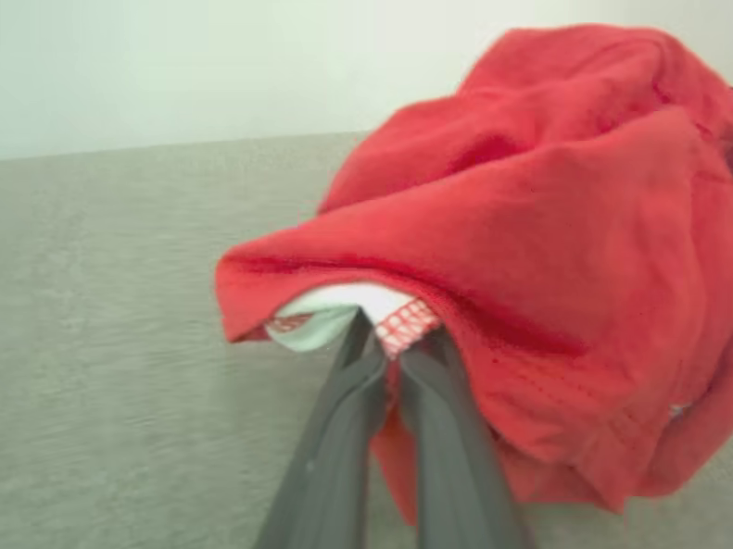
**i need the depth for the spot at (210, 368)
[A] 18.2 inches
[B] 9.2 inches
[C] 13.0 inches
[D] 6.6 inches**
[D]

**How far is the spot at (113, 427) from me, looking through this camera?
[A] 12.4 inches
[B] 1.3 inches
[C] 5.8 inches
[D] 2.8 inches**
[C]

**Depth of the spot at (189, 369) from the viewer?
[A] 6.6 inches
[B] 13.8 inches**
[A]

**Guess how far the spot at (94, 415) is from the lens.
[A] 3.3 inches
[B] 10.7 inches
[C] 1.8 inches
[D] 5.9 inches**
[D]

